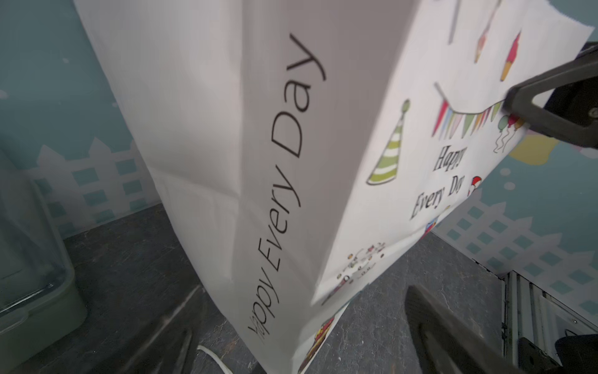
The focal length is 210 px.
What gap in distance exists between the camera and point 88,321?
0.988 ft

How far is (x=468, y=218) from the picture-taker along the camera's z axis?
63.5 centimetres

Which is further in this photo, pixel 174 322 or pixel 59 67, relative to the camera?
pixel 59 67

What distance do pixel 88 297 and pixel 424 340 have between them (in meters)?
0.463

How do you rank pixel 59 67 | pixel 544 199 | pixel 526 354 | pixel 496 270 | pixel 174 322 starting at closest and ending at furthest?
pixel 174 322 → pixel 59 67 → pixel 526 354 → pixel 544 199 → pixel 496 270

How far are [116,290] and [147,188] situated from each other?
211mm

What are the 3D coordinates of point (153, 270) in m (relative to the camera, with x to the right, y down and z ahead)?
(-0.267, 0.150, 0.374)

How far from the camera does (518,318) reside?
0.476 m

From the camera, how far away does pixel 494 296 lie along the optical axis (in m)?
0.518

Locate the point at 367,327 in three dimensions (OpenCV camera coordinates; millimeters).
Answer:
(122, 255, 389)

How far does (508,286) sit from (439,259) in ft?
0.635

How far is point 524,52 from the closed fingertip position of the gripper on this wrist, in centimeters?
18.7

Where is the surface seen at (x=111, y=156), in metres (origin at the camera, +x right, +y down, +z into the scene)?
(-0.360, -0.044, 0.394)

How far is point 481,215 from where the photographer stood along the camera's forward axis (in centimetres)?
61.1

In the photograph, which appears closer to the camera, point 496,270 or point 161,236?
point 161,236

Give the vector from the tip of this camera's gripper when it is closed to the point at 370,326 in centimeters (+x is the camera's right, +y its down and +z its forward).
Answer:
(12.8, 20.4, 29.5)

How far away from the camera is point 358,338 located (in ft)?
1.213

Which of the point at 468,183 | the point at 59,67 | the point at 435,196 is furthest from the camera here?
the point at 59,67

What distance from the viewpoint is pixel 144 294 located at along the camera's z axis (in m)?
0.344

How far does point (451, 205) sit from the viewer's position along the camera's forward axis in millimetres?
166

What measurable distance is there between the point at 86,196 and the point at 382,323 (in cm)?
60.9

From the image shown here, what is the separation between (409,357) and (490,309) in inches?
10.94

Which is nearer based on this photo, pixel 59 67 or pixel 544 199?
pixel 59 67

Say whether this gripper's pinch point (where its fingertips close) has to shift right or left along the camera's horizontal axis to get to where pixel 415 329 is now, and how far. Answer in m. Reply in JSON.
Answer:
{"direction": "right", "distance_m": 0.046}

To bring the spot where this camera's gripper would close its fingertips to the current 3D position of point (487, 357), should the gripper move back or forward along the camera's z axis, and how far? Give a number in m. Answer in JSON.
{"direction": "back", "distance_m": 0.038}

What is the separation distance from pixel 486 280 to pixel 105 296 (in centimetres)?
83.1

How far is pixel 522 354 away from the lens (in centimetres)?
39.3
